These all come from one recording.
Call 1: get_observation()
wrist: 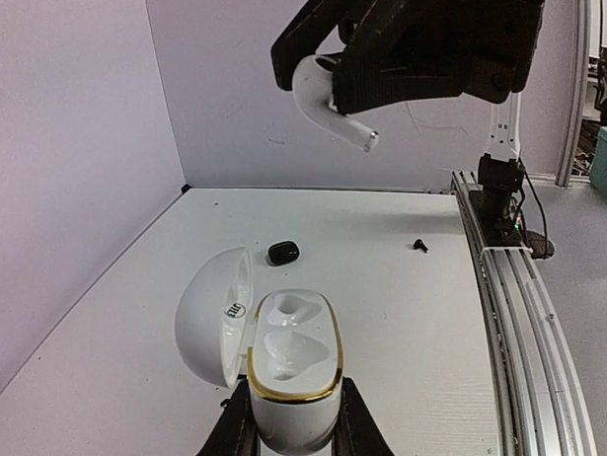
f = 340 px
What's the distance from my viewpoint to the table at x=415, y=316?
about 456 millimetres
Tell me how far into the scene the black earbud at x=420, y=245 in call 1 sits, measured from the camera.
about 589 millimetres
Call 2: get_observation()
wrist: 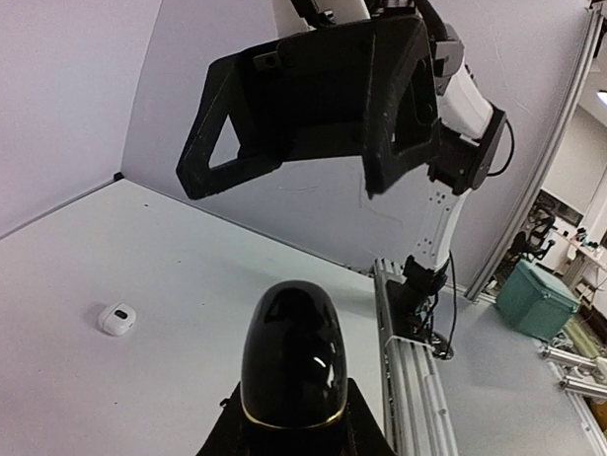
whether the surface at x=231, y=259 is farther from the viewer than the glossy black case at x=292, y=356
yes
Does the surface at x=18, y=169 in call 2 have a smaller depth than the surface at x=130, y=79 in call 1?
yes
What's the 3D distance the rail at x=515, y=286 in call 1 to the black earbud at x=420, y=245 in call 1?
about 191 millimetres
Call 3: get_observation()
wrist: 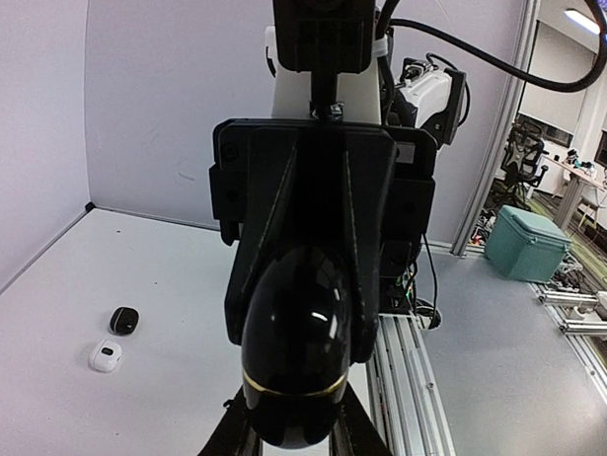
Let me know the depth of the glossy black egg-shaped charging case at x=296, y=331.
about 57 millimetres
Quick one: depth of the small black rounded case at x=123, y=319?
about 487 millimetres
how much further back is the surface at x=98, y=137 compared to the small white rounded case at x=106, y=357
about 324 millimetres
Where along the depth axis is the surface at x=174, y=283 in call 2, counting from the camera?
about 545 millimetres
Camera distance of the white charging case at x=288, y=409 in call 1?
about 64 millimetres
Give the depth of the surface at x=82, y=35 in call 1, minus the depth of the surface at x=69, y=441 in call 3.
202 millimetres
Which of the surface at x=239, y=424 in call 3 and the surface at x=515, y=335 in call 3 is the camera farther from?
the surface at x=515, y=335 in call 3
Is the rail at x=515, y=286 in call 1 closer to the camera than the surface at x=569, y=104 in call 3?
yes
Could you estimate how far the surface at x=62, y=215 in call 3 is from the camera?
about 693 millimetres
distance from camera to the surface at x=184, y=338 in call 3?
about 511 millimetres
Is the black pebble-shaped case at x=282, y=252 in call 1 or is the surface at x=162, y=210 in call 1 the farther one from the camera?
the surface at x=162, y=210 in call 1
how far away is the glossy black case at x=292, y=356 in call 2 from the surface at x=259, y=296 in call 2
about 552 millimetres
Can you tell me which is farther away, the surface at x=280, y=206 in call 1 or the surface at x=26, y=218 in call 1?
the surface at x=280, y=206 in call 1
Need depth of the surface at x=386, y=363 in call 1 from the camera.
about 398 millimetres
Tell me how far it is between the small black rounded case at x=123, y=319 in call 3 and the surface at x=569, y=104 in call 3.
about 5852 millimetres
